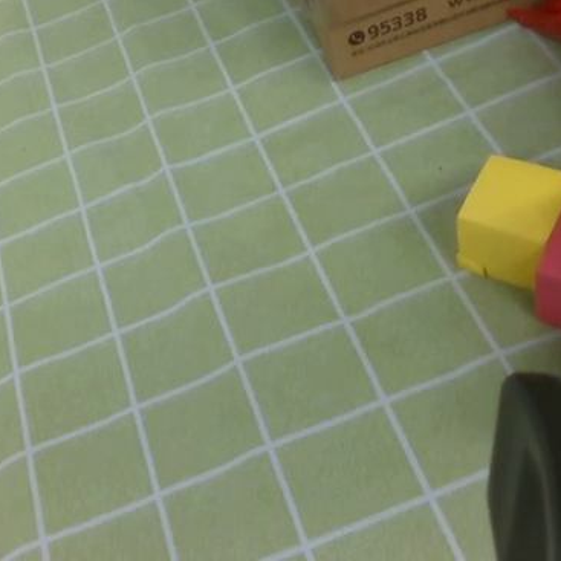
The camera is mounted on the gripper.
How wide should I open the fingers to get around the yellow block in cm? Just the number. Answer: 3.6
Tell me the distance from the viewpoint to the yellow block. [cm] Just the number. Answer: 36.1
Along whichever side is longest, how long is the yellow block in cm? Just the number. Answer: 5.0
